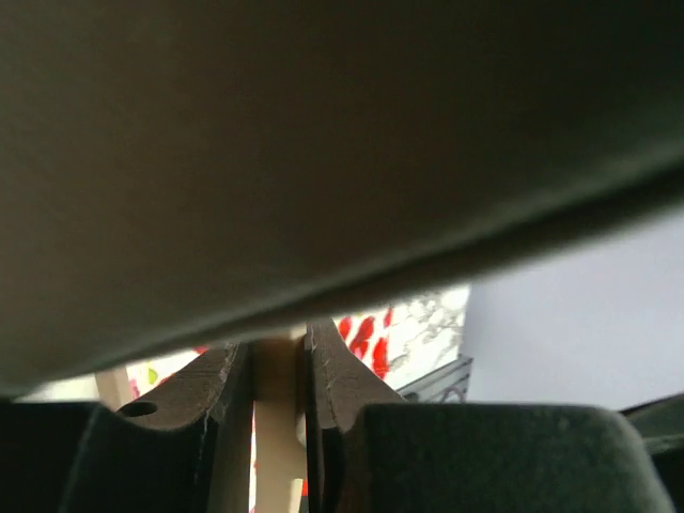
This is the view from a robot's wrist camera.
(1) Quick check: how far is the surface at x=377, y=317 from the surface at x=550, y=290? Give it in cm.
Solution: approx 37.6 cm
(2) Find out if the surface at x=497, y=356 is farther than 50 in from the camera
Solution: no
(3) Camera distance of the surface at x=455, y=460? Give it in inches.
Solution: 1.2 in or so.
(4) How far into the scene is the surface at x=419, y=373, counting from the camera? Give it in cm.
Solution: About 69.3 cm from the camera.
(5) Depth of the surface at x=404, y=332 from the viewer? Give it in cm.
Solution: I'd estimate 62.1 cm.
